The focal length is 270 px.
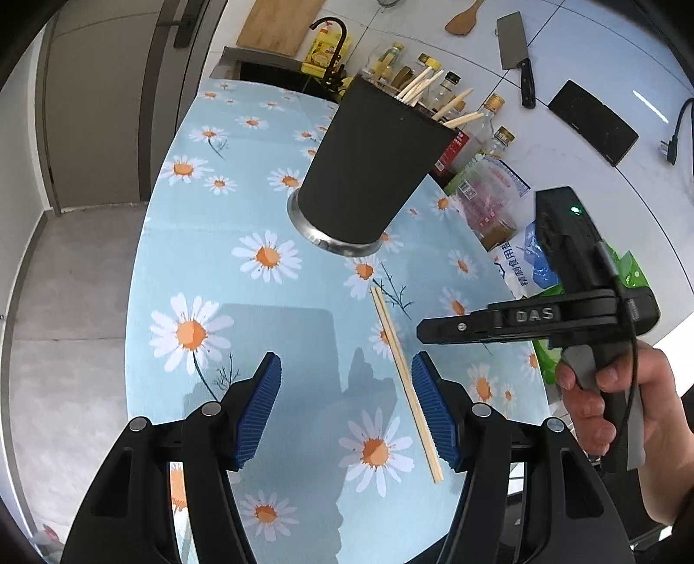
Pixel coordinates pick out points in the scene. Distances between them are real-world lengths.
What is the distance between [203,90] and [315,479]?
26.25 inches

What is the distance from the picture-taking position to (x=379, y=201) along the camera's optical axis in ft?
0.770

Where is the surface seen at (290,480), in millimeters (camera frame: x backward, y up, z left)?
(-136, -121, 37)

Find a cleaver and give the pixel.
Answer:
(513, 65)

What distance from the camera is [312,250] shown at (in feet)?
0.853

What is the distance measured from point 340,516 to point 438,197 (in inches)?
19.09

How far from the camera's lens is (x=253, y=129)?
355 mm

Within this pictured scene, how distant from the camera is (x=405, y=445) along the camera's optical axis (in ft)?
0.602

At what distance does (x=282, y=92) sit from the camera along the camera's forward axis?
1.749 ft

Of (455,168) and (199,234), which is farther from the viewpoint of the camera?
(455,168)

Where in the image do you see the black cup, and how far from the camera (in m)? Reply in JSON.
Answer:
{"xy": [369, 160], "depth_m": 0.201}

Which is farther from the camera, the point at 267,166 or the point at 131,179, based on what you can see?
the point at 131,179

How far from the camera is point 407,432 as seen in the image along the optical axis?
191mm

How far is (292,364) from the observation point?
0.609 ft

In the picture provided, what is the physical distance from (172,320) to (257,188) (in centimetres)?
18.3

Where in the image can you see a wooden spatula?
(464, 19)

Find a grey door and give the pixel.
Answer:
(108,100)

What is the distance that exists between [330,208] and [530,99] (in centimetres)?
46.9

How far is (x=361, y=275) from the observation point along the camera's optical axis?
0.271 m

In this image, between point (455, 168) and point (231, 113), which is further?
point (455, 168)

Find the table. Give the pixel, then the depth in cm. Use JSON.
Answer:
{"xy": [243, 143], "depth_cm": 32.1}

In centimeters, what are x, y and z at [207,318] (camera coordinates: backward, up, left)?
(-17.4, -2.0, 10.2)
